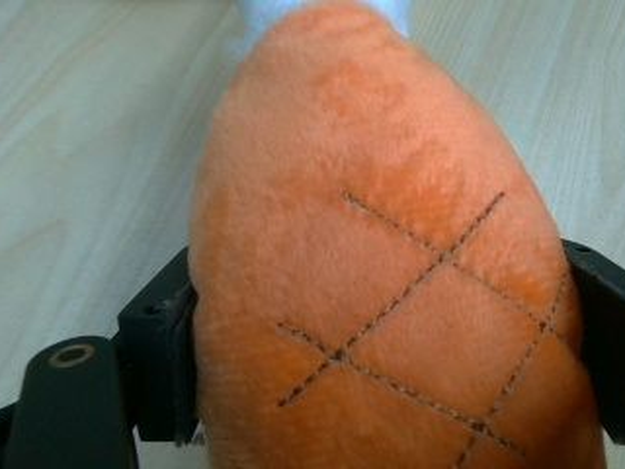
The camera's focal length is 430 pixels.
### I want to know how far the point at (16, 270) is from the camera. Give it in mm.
137 mm from the camera.

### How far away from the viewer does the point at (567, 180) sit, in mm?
The point at (567, 180) sits about 156 mm away.

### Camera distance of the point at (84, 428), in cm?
5 cm or so.

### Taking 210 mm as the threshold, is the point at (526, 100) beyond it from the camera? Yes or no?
no

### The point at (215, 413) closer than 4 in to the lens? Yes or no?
yes

